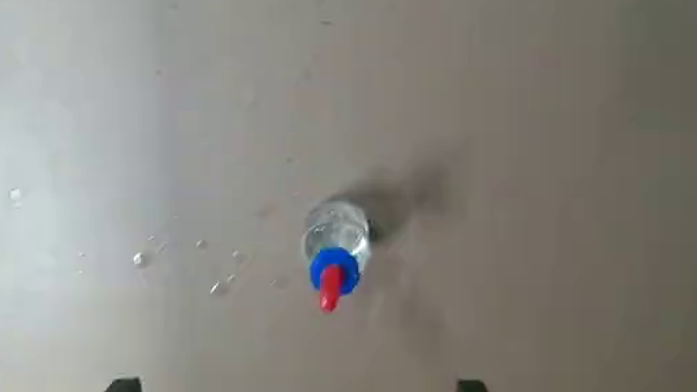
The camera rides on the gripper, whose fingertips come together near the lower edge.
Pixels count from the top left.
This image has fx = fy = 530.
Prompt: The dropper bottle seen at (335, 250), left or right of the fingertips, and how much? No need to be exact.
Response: Right 1cm

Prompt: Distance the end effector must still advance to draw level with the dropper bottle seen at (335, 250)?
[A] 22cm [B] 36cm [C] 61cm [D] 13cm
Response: A

